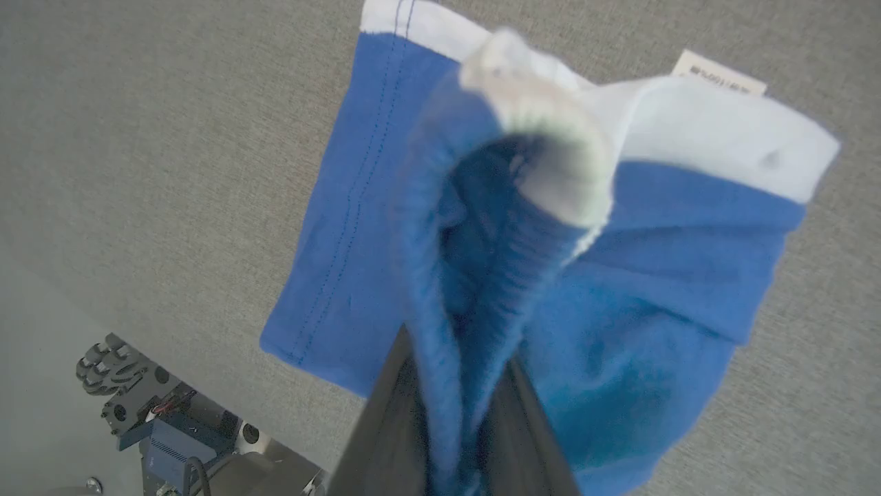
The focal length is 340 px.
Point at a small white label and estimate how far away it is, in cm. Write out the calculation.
Position in the image: (696, 66)
Endpoints: (678, 61), (765, 84)
Span in the image = √((765 - 678)² + (84 - 61)²) = 90 px
True span ≈ 3.3 cm
Depth = focal length · true span / span in the image = 340 · 3.3 / 90 = 12.5 cm
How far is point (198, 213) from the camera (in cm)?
17.5
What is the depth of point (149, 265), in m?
0.188
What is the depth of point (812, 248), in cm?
12.2
